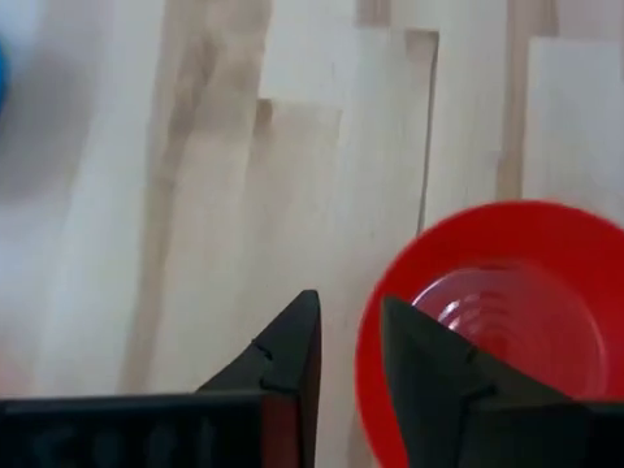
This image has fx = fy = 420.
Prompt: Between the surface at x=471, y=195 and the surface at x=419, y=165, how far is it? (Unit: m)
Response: It's about 0.028 meters.

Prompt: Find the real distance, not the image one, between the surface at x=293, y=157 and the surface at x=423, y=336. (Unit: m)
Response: Roughly 0.142 meters in a straight line.

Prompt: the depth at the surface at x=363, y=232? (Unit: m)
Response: The depth is 0.197 meters.

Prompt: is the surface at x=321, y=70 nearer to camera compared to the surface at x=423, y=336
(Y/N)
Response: N

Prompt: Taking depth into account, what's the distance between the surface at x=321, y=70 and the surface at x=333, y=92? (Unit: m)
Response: Around 0.014 meters.

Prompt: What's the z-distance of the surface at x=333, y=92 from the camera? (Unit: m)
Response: Roughly 0.211 meters from the viewpoint.

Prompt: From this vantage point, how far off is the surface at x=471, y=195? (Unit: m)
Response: Somewhere near 0.195 meters.

